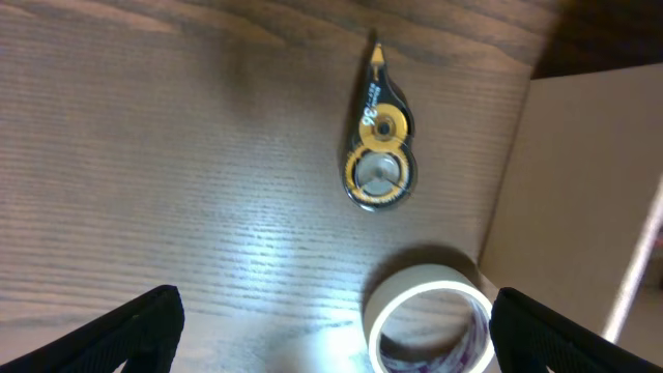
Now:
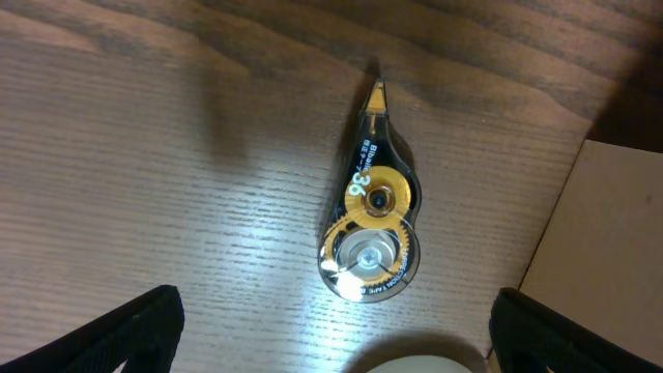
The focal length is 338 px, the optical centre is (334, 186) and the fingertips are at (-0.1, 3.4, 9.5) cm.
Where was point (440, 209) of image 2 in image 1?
[429, 140]
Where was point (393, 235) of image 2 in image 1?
[396, 157]
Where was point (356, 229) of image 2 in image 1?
[368, 154]
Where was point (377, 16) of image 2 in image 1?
out of view
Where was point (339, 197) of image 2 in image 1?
[354, 130]
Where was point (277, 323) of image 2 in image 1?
[311, 242]
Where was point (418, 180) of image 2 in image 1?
[411, 113]
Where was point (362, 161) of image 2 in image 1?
[370, 99]
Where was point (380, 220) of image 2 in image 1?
[386, 144]
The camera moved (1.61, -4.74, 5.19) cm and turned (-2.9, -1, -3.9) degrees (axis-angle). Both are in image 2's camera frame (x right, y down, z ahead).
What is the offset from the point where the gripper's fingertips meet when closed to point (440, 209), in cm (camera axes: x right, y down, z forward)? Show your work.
Same point in image 1: (429, 140)
Lens distortion: small
Corrected for the turn = (429, 140) rotated by (2.9, 1, 3.9) degrees = (440, 129)
Disparity in y = 129 − 209 = -80 px
Pixels from centre = 129 − 186 = -57 px
Depth = (focal length × move down − pixels from centre × move ahead) ÷ disparity = (338 × (-4.74) − (-57) × 5.19) ÷ (-80) = (-1602.12 − (-295.83)) ÷ (-80) = -1306.29 ÷ (-80) = 16.3 cm
Right of the camera = (x − centre x) × depth ÷ focal length = (440 − 334) × 16.3 ÷ 338 = 5.1 cm
Down from the camera = (y − centre y) × depth ÷ focal length = (209 − 186) × 16.3 ÷ 338 = 1.1 cm
From the fingertips = (right, down, depth) − fingertips = (5.1, 1.1, 16.3) − (-0.1, 3.4, 9.5) = (5.2, -2.3, 6.8) cm
If I closed now, would that point be between the fingertips? no
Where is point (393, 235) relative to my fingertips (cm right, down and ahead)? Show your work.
Same point in image 1: (396, 157)
Lens distortion: small
Corrected for the turn = (396, 157) rotated by (2.9, 1, 3.9) degrees = (405, 144)
Disparity in y = 144 − 235 = -91 px
Pixels from centre = 144 − 186 = -42 px
Depth = (focal length × move down − pixels from centre × move ahead) ÷ disparity = (338 × (-4.74) − (-42) × 5.19) ÷ (-91) = (-1602.12 − (-217.98)) ÷ (-91) = -1384.14 ÷ (-91) = 15.2 cm
Right of the camera = (x − centre x) × depth ÷ focal length = (393 − 334) × 15.2 ÷ 338 = 2.7 cm
Down from the camera = (y − centre y) × depth ÷ focal length = (235 − 186) × 15.2 ÷ 338 = 2.2 cm
From the fingertips = (right, down, depth) − fingertips = (2.7, 2.2, 15.2) − (-0.1, 3.4, 9.5) = (2.8, -1.2, 5.7) cm
If I closed now, would that point be between the fingertips? no
